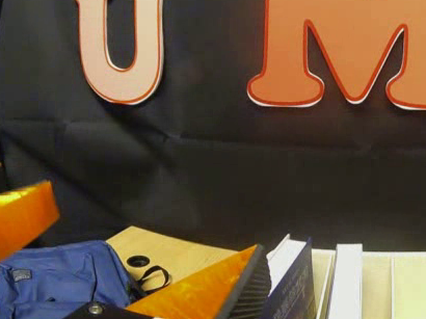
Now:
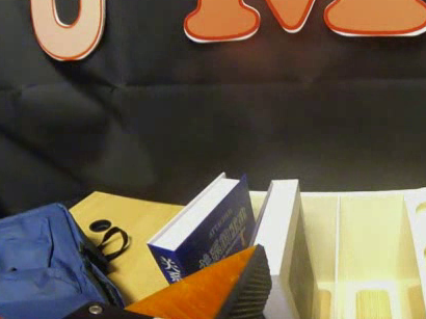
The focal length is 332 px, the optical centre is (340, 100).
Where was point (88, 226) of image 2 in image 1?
[127, 260]
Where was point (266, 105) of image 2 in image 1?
[323, 167]
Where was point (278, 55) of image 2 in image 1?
[338, 121]
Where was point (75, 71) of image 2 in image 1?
[125, 114]
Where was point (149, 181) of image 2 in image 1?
[193, 225]
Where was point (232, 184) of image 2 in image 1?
[298, 246]
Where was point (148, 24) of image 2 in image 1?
[208, 79]
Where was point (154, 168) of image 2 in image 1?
[200, 215]
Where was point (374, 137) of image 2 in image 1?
[423, 200]
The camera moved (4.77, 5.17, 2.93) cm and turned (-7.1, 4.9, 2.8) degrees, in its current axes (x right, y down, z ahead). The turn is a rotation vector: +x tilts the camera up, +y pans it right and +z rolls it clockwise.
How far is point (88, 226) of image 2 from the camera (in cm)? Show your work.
Same point in image 1: (127, 260)
Lens distortion: too large to triangulate
Depth by eye ≈ 51.4 cm
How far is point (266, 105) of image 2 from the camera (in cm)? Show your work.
Same point in image 1: (323, 167)
Lens distortion: too large to triangulate
Depth by eye ≈ 51.6 cm
